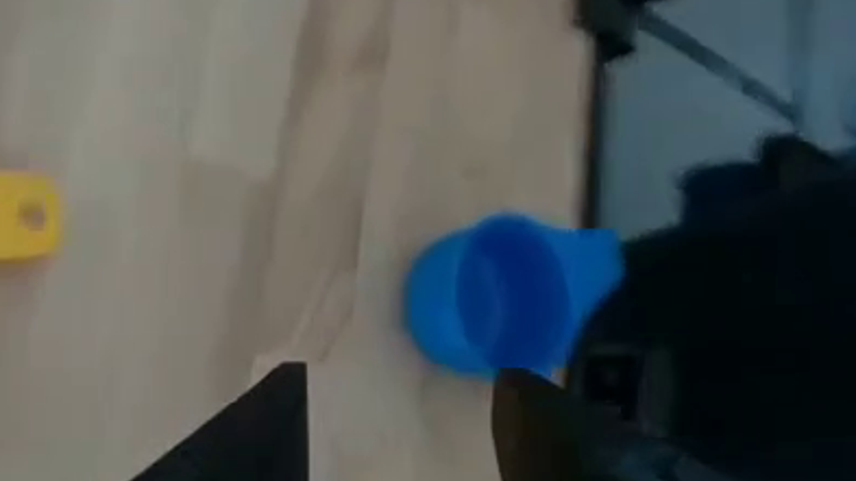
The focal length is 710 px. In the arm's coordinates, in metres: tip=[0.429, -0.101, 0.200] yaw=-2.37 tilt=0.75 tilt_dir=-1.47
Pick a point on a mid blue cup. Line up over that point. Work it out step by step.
Mid blue cup: pixel (508, 284)
Where the gripper would land: (118, 420)
Offset right in the picture ≈ 0.194 m
Offset up in the picture ≈ 0.073 m
Picture right, in the arm's axes = (cos(yaw), sin(yaw)) = (cos(-2.37), sin(-2.37)) = (-0.717, -0.697)
Picture up, in the arm's axes = (-sin(yaw), cos(yaw)) = (0.697, -0.717)
Move = offset right * picture right + offset up * picture up = 0.194 * (-0.717, -0.697) + 0.073 * (0.697, -0.717) = (-0.088, -0.188) m
Target = tip + move = (0.429, -0.101) + (-0.088, -0.188) = (0.341, -0.289) m
Length of the move = sqrt((-0.088)^2 + (-0.188)^2) = 0.208 m
Lined up before the move (within 0.02 m)? 0.208 >= 0.02, so no
